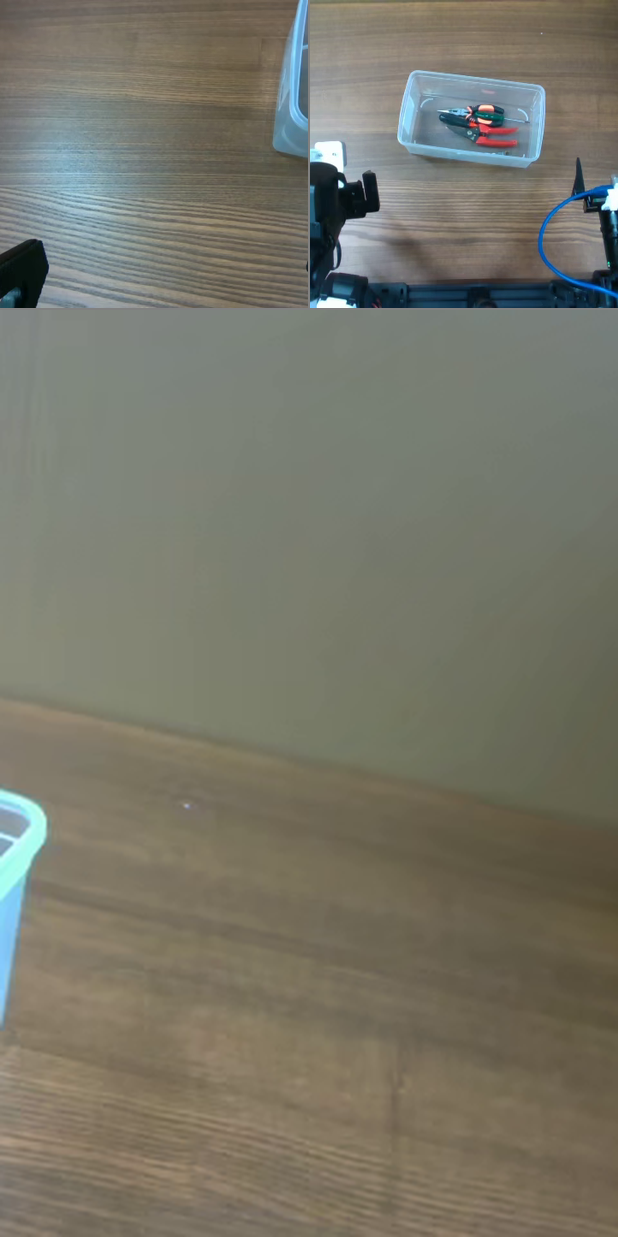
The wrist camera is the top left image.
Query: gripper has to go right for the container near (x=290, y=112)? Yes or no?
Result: Yes.
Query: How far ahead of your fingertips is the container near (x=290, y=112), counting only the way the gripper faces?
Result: About 14.8 centimetres along the axis.
